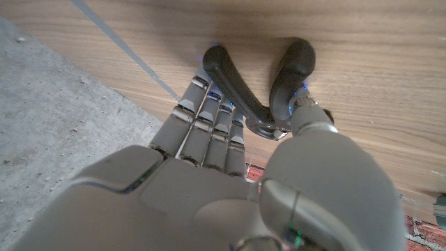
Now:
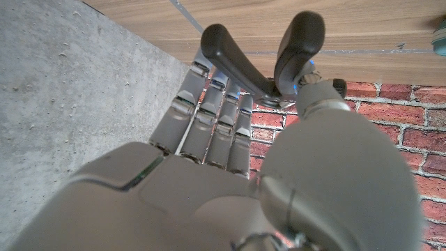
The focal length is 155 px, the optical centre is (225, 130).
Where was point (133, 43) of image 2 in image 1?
[146, 121]
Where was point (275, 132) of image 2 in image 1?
hidden
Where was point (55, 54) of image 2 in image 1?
[67, 130]
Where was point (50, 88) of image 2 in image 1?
[44, 161]
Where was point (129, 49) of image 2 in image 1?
[141, 126]
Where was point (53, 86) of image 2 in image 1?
[48, 158]
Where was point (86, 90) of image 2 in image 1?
[81, 162]
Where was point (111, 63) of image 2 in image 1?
[119, 138]
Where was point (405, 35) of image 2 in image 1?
[403, 190]
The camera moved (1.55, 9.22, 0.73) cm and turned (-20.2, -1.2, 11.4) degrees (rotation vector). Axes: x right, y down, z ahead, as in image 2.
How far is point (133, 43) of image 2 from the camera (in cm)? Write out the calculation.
In image 1: (146, 121)
Lens distortion: small, but non-square pixels can throw off triangulation
Depth by eye ≈ 45.4 cm
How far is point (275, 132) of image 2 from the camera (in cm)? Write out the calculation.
In image 1: hidden, so can't triangulate
Depth by eye ≈ 71.9 cm
